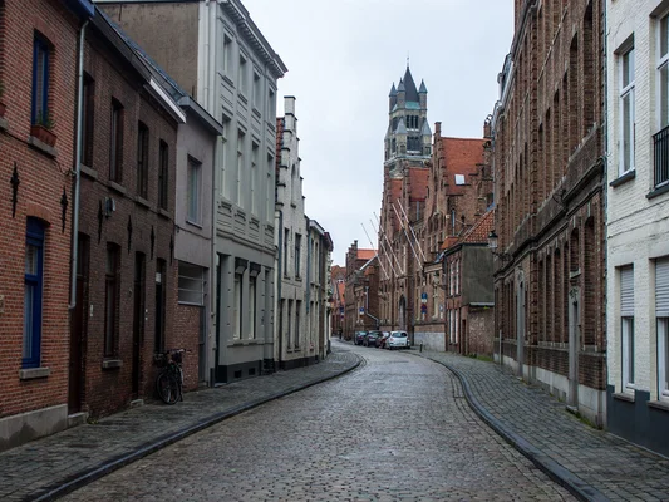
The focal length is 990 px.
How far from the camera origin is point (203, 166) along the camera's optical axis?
24014 millimetres

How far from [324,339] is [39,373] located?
37.4 m

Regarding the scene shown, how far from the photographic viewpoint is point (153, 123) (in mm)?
19478

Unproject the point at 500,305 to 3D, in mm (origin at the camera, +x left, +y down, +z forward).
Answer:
(-6969, 2297, 41578)

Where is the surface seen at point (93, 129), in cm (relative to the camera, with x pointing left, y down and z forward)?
(385, -194, 1573)

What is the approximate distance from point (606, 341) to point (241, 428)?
19.8 feet

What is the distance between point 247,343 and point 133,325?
11096mm

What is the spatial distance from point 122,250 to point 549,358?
1165 centimetres

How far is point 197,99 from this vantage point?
82.7 ft

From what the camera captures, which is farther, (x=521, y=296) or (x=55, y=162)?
(x=521, y=296)

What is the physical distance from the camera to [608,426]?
15218 millimetres

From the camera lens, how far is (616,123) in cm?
1515

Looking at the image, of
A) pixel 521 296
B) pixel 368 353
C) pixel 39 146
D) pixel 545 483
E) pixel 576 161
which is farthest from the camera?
pixel 368 353

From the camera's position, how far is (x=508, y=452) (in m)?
13.4

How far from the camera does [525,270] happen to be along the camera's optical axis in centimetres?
2975

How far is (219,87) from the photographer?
25.8m

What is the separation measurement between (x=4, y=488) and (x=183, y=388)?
13219 millimetres

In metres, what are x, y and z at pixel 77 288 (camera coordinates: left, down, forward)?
(3.95, 0.57, 15.11)

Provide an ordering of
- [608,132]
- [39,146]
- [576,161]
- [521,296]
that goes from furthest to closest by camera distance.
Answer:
[521,296], [576,161], [608,132], [39,146]

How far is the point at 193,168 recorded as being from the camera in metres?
23.7

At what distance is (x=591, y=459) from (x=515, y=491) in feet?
7.40

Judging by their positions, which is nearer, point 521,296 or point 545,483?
point 545,483
